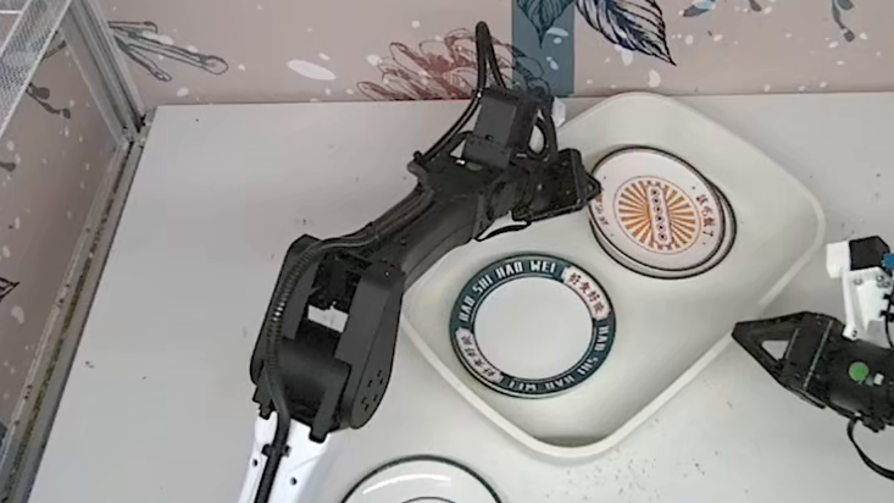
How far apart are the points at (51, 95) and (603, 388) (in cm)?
75.7
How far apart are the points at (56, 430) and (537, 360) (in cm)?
51.9
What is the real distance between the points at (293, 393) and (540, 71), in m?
0.688
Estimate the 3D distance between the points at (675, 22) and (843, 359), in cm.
59.3
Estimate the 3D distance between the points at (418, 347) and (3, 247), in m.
0.495
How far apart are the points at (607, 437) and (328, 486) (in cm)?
27.5
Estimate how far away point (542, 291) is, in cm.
101.6
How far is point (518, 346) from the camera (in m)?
0.969
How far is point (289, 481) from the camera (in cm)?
65.5
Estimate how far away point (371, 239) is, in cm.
68.9
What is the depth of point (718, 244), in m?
1.068
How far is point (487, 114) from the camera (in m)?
0.890
